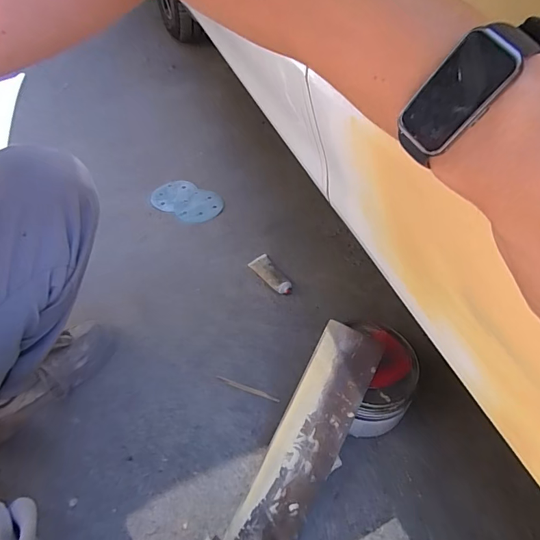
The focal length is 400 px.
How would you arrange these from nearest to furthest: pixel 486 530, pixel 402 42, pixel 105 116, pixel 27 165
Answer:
pixel 402 42
pixel 27 165
pixel 486 530
pixel 105 116

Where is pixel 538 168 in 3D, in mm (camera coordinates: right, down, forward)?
(100, -38, 149)

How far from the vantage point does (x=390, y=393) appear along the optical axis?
557 mm

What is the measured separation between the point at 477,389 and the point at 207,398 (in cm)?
42.5

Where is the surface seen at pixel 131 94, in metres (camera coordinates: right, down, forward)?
(-0.435, -0.547, 1.251)

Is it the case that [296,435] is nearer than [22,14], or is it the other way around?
[22,14]

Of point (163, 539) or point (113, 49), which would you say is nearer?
point (163, 539)

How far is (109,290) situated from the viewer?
773 millimetres

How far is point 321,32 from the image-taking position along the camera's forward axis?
177mm

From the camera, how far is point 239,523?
0.520 meters

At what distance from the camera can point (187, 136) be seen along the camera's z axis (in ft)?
3.572

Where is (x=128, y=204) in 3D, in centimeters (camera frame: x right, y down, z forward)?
(-33.2, -15.4, 93.5)

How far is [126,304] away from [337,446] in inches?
18.32

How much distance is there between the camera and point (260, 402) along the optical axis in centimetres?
64.2

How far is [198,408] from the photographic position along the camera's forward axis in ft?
2.083

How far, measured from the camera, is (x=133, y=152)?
1.084m

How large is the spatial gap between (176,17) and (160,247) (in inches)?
34.06

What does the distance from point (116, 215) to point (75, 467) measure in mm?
536

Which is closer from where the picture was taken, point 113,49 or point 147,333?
point 147,333

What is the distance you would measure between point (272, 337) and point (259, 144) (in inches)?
21.33

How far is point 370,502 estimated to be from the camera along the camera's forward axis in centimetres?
54.7

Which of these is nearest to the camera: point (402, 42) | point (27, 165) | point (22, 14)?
point (402, 42)

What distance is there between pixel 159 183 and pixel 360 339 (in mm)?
653
